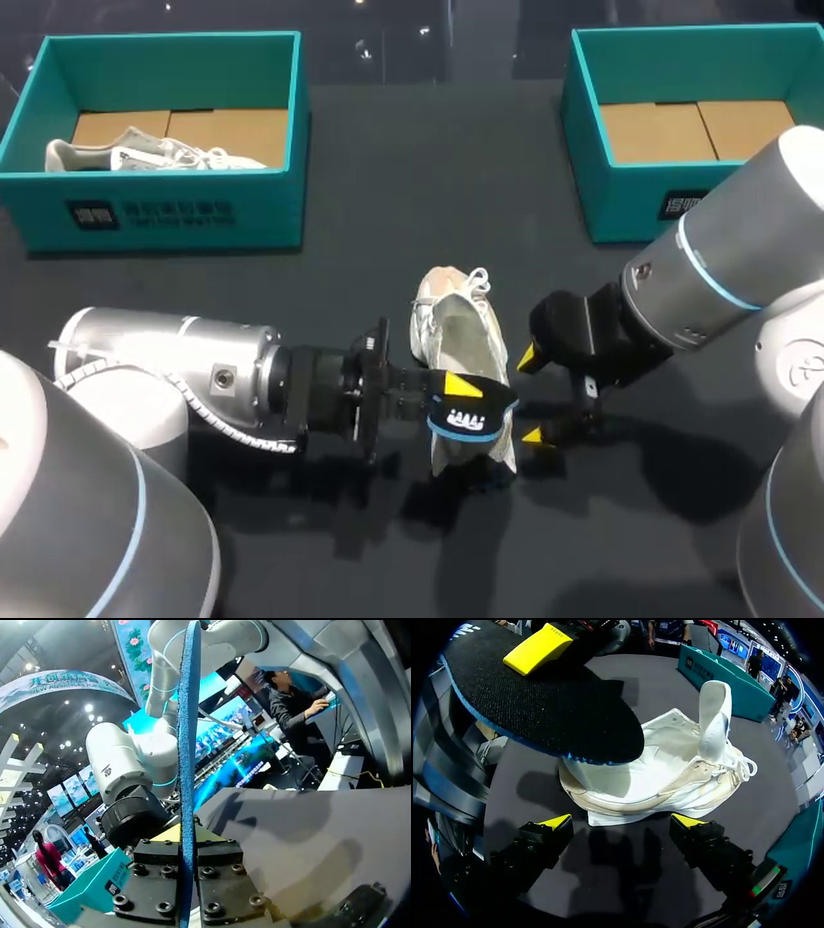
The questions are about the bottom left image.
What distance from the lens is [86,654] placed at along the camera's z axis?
2.347m

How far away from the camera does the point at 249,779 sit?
255.6 centimetres

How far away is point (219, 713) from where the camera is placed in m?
2.396

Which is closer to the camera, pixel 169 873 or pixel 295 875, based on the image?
pixel 169 873

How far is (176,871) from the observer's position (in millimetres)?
66

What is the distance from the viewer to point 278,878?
0.645ft

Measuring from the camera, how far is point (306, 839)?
22.5cm

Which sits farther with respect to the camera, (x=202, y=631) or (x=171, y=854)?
(x=202, y=631)

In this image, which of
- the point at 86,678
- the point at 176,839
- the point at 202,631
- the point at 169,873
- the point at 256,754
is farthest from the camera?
the point at 86,678

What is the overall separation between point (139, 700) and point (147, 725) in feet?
12.068

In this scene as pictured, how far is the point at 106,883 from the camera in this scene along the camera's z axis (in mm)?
335

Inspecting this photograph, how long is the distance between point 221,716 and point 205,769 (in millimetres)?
875

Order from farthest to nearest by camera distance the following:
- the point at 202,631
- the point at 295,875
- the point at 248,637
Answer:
the point at 248,637
the point at 202,631
the point at 295,875

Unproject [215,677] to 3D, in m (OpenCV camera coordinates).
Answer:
(0.198, -1.711, 2.459)

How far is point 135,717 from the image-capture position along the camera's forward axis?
2.084 metres

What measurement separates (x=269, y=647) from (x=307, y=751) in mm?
1116

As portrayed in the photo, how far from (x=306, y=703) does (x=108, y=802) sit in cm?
153.2

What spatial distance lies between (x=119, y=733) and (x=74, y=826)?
6.776 meters

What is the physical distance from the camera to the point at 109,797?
21.5 centimetres

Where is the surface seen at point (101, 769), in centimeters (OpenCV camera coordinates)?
(-16.8, -0.7, 22.0)

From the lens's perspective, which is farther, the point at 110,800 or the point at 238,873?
the point at 110,800

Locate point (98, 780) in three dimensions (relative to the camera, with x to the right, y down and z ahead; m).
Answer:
(-0.176, 0.012, 0.219)

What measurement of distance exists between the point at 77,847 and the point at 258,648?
655.6cm
